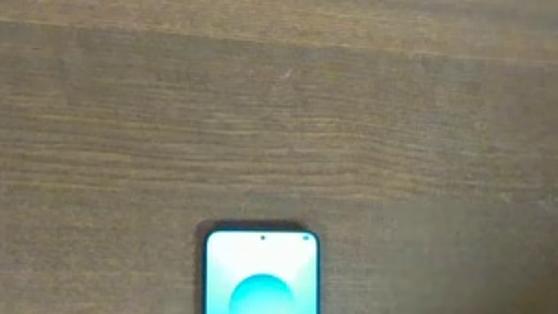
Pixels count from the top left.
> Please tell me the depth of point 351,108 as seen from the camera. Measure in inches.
It's about 16.8 inches away.
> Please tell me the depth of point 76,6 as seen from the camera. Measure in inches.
It's about 15.3 inches away.
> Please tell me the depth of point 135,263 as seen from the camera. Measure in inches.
It's about 14.6 inches away.
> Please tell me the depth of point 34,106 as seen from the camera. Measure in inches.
It's about 14.6 inches away.
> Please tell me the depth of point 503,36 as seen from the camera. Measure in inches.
It's about 18.4 inches away.
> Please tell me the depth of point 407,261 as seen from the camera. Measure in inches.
It's about 16.4 inches away.
